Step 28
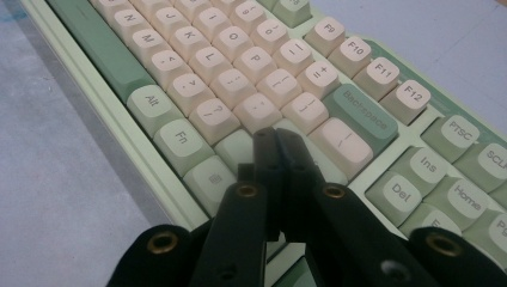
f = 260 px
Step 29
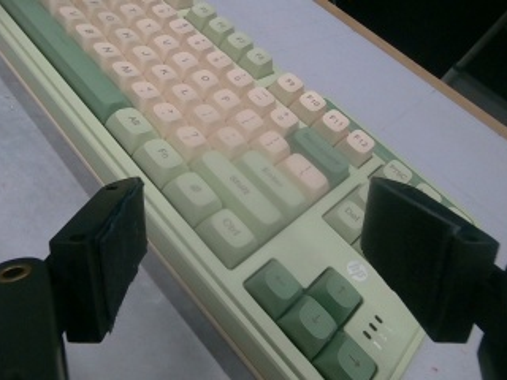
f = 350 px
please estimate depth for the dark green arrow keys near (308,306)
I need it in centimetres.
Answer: Approximately 13.4cm.
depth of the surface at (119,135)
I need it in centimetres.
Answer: Approximately 15.9cm.
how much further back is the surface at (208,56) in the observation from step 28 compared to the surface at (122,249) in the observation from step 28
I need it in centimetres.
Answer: Approximately 2.1cm.
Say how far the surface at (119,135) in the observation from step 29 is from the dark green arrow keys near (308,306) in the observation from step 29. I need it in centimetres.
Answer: Approximately 11.3cm.
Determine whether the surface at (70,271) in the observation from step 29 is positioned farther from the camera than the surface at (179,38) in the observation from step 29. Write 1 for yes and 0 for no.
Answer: 0
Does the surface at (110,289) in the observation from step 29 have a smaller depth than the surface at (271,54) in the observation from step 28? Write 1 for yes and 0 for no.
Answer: 1
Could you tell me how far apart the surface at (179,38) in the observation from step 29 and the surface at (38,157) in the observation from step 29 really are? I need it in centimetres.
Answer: Approximately 11.4cm.
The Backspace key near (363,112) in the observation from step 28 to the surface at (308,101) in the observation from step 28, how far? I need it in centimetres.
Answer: Approximately 2.7cm.
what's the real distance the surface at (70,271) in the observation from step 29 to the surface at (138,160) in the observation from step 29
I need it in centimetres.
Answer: Approximately 9.7cm.
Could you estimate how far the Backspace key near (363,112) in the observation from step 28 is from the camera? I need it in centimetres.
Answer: Approximately 12.3cm.
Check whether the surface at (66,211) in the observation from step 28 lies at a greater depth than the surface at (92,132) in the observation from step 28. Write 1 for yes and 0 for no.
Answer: 0
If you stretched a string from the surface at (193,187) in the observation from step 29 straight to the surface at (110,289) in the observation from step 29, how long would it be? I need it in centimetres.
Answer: Approximately 8.2cm.
